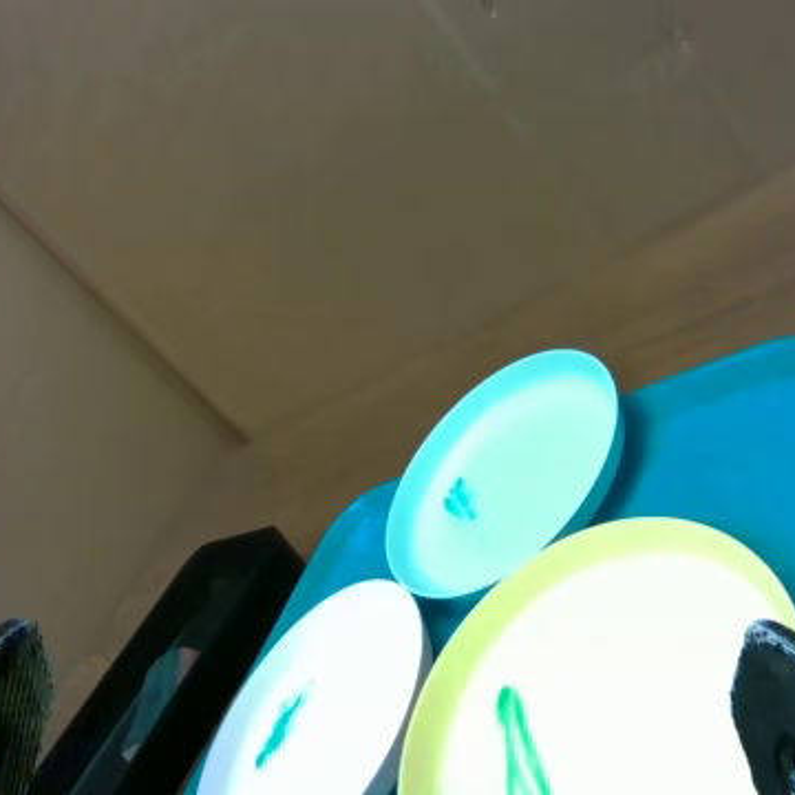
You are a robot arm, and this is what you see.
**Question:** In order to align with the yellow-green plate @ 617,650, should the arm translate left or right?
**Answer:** right

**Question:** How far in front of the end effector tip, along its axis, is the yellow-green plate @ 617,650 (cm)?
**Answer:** about 16.7 centimeters

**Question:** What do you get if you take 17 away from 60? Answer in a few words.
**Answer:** Forty-three

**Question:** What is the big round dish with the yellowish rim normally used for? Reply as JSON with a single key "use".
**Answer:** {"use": "serving or holding food"}

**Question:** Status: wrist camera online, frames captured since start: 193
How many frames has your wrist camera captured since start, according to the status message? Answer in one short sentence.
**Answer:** It has captured 193 frames since start.

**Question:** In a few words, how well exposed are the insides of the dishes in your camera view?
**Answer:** Overexposed, almost washed out

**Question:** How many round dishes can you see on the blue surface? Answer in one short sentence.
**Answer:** I can see three round dishes.

